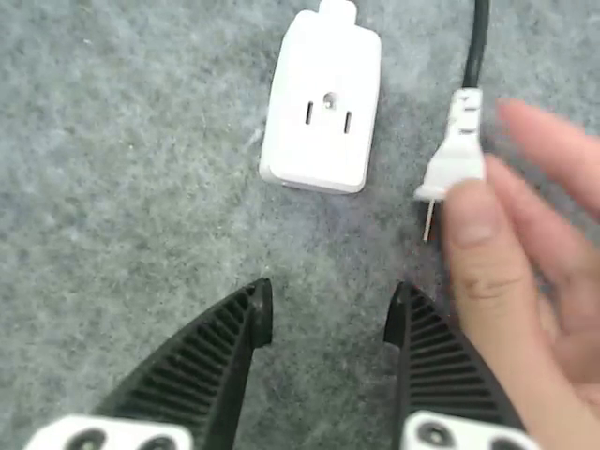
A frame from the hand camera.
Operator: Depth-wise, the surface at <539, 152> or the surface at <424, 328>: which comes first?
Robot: surface at <424, 328>
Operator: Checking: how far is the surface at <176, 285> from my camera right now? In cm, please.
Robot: 12.7
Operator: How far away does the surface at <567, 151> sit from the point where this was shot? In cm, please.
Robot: 12.9
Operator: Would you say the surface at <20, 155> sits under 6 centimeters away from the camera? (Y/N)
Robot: N.
